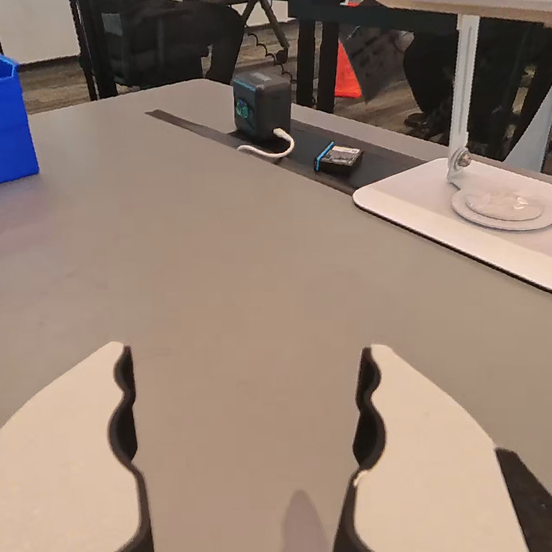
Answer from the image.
How far are the point at (12, 123) and the point at (3, 346) from each other in metres? Roughly is fine. Just the number. -> 0.30
For this image, determine the depth of the point at (354, 361). (Unit: metres) Roughly is fine. Just the number. -> 0.28
Of the point at (523, 51) and the point at (3, 346), which is a longer way from the camera? -> point at (523, 51)
Compute the depth of the point at (432, 202) in camera coordinates. (Unit: metres) Roughly is fine. Just the number. -> 0.46
Calculate the distance from the point at (432, 202) to the point at (266, 353). (Unit: metres) Roughly is fine. Just the number. -> 0.25
